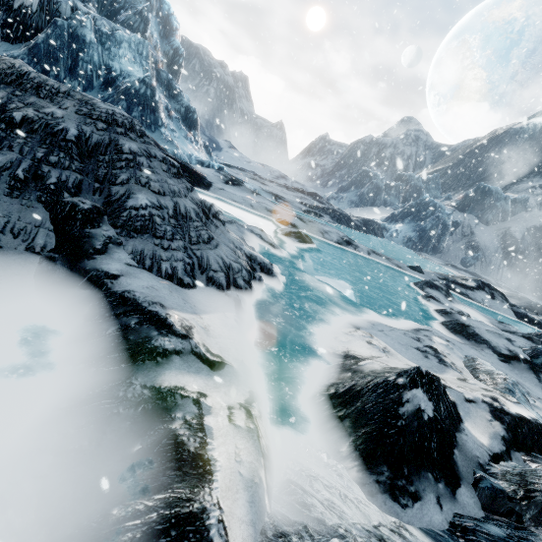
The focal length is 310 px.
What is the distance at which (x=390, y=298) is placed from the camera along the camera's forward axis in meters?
8.41

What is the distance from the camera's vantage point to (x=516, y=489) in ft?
6.59

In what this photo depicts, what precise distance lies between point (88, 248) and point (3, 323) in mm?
978

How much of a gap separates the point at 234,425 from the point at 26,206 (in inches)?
112

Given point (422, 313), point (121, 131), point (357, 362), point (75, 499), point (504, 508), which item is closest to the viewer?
point (75, 499)

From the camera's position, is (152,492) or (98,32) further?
(98,32)

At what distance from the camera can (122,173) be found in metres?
3.81

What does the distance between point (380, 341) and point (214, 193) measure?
28.7ft

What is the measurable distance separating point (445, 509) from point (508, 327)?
9.12m

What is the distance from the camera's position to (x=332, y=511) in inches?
66.0

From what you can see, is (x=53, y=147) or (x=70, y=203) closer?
(x=70, y=203)

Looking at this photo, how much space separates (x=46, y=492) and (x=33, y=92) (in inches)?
179

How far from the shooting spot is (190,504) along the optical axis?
137cm

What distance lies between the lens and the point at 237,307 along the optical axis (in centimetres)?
351

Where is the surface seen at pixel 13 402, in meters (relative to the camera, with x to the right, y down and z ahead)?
(-1.43, 0.73, 1.77)

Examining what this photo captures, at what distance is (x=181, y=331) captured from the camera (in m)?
2.39

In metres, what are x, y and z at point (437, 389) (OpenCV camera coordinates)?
(1.22, 0.86, 2.29)

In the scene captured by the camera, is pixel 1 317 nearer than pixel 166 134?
Yes

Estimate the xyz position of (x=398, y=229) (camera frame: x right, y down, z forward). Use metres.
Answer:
(13.36, -4.32, 32.56)

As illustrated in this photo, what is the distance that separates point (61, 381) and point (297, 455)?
1553 mm

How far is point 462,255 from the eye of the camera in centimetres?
3301

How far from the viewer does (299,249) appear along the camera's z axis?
8.41m

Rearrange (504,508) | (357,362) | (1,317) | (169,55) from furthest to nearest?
1. (169,55)
2. (357,362)
3. (1,317)
4. (504,508)
